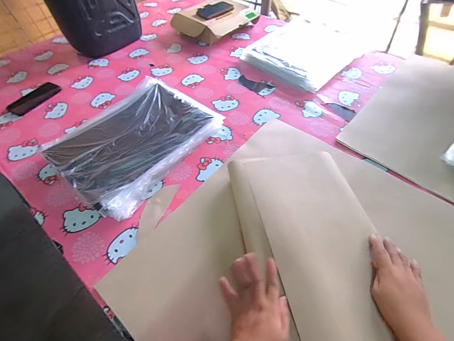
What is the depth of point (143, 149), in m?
0.60
